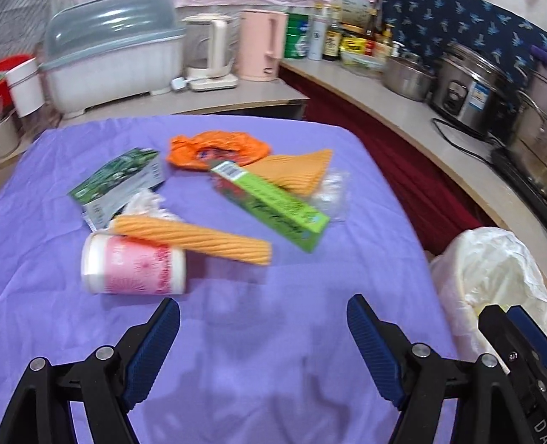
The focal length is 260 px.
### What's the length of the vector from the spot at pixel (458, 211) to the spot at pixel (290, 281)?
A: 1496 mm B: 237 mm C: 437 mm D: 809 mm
C

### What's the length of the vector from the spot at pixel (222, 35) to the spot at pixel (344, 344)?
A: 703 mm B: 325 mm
A

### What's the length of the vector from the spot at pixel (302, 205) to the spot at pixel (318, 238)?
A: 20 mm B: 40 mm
B

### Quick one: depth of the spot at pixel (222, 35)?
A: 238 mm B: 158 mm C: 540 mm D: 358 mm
C

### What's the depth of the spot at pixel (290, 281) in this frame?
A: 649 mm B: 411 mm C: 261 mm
C

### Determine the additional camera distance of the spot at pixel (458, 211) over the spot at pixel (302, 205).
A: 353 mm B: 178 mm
B

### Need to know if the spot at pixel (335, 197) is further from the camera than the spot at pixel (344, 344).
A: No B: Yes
B

